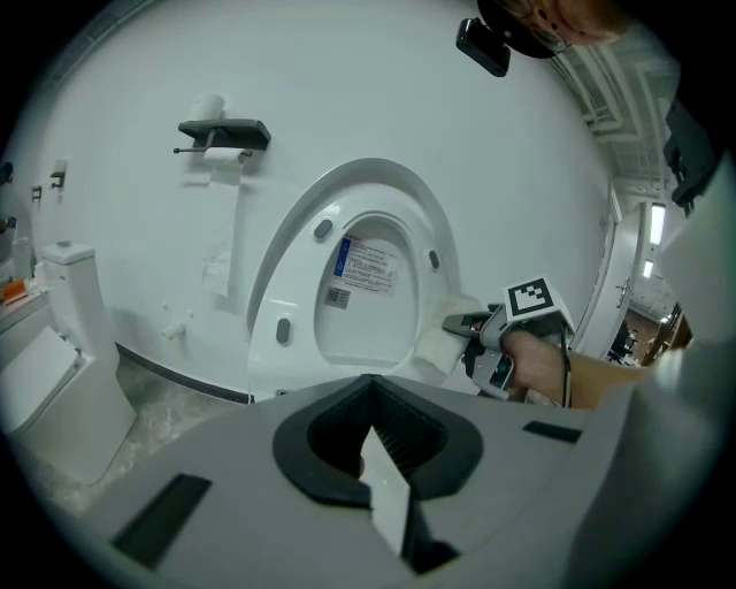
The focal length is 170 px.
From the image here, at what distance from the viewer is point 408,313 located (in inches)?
15.80

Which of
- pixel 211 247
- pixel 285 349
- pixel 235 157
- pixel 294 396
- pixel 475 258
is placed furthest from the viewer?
pixel 475 258

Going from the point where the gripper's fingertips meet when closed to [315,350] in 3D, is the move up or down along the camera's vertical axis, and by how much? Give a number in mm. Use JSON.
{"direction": "down", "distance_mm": 39}

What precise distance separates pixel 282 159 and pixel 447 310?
580mm

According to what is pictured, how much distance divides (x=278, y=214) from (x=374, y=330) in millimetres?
416

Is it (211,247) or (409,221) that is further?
(211,247)

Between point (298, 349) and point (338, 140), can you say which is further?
point (338, 140)

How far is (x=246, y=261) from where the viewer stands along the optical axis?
0.465 m

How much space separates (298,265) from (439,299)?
0.932ft

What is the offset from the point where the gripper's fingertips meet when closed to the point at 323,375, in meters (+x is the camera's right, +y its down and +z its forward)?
(-0.084, 0.086, 0.162)

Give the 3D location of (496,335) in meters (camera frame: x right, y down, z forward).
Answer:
(0.157, 0.052, 0.182)

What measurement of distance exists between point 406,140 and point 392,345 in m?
0.596

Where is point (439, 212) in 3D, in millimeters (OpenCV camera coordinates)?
(160, -183, 355)

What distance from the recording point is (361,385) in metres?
0.095

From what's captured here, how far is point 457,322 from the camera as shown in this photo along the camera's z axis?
0.894 ft

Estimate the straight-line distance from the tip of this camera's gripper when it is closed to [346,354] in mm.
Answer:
288

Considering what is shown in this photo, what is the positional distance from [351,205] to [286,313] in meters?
0.221

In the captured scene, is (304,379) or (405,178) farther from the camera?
(405,178)

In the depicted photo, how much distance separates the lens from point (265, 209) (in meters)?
0.428

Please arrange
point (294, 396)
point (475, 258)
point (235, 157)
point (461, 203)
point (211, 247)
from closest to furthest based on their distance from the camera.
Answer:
point (294, 396), point (235, 157), point (211, 247), point (461, 203), point (475, 258)

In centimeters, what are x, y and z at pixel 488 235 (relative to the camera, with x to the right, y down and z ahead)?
(46.0, -22.4, 57.4)

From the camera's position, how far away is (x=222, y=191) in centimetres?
34.2

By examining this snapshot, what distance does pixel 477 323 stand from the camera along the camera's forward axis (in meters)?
0.234

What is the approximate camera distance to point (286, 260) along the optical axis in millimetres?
262

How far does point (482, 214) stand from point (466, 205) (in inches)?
3.27

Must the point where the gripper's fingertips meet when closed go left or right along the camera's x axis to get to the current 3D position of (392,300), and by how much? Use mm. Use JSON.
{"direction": "right", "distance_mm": 46}

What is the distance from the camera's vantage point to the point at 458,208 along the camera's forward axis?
522 mm
